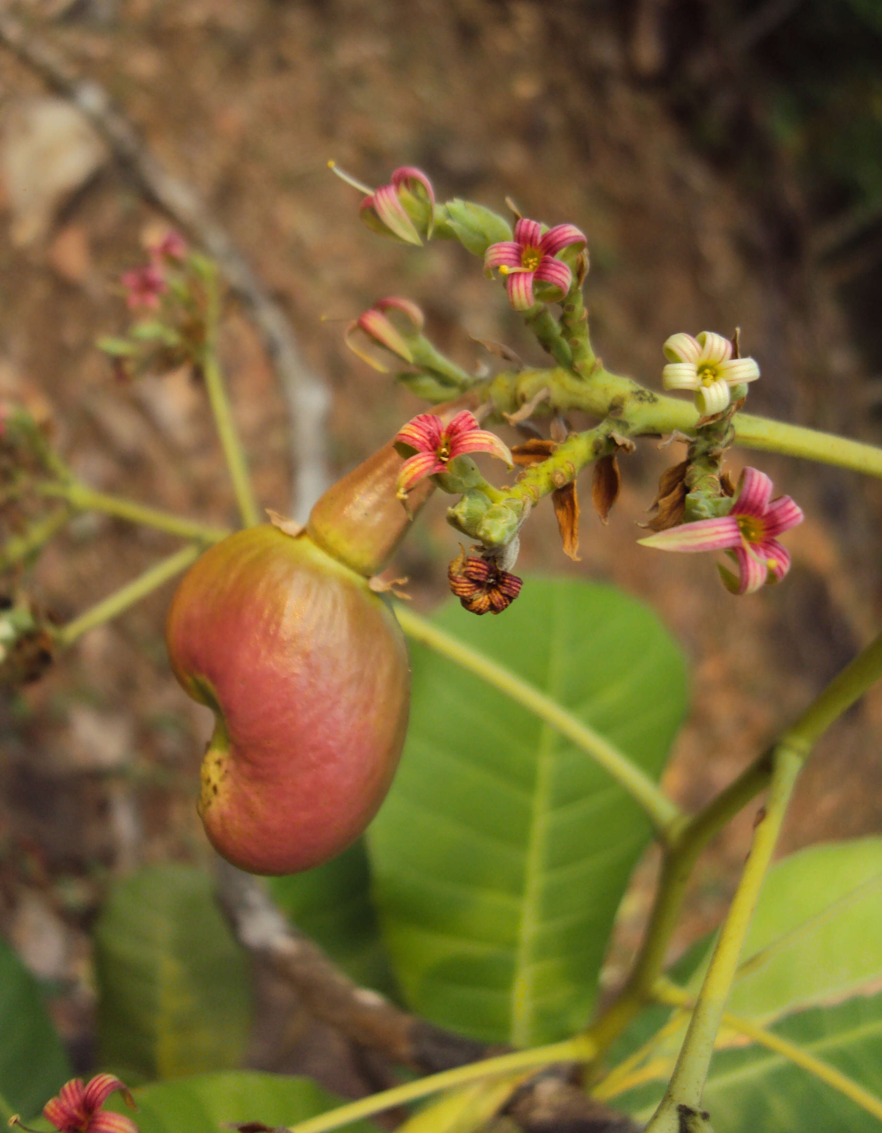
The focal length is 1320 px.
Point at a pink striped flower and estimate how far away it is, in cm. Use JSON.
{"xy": [742, 534], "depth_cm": 12.3}
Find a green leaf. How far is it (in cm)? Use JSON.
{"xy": [522, 814], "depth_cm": 20.4}
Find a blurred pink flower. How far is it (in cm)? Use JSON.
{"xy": [442, 445], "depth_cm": 12.5}
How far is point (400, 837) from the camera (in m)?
0.201
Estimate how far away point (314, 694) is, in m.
0.131
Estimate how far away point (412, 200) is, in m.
0.135
